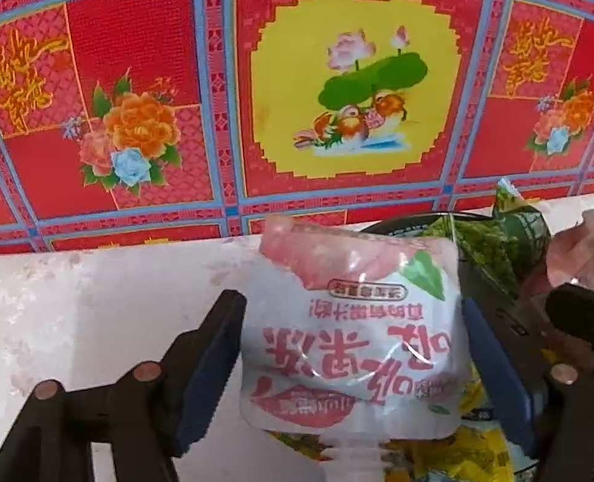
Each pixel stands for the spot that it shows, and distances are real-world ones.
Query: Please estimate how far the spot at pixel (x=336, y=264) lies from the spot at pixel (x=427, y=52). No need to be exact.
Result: ~13 centimetres.
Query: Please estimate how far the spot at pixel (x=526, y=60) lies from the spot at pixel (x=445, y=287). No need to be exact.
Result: ~17 centimetres.
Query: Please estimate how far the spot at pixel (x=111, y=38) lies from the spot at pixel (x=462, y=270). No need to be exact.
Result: ~18 centimetres.
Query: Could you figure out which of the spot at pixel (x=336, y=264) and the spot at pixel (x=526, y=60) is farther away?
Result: The spot at pixel (x=526, y=60).
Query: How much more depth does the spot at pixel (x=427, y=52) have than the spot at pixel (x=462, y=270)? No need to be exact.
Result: ~5 centimetres.
